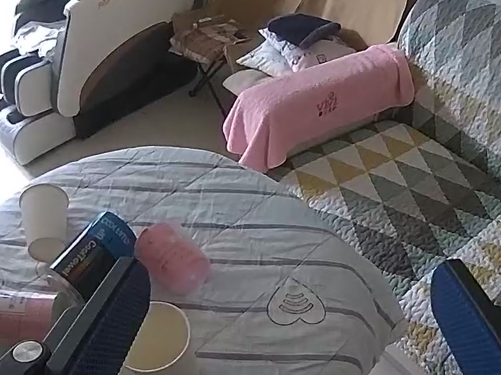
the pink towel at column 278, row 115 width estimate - 19 cm.
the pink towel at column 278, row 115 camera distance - 112 cm.
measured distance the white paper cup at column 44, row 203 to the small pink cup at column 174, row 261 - 21 cm.
